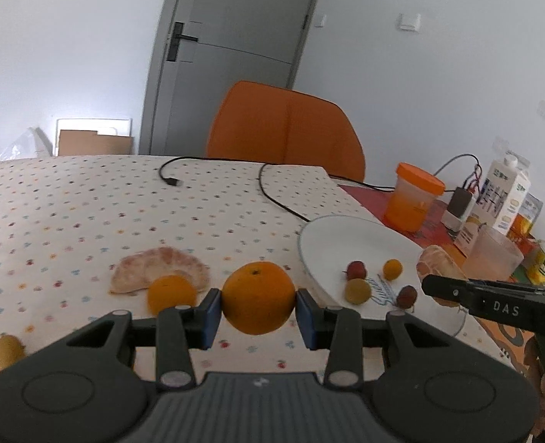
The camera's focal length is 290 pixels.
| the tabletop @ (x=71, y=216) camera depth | 27 centimetres. |
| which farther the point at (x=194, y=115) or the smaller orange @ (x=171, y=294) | The point at (x=194, y=115). |
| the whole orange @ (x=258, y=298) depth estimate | 13 centimetres. |
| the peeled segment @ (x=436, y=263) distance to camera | 22 centimetres. |
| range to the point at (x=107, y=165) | 40 centimetres. |
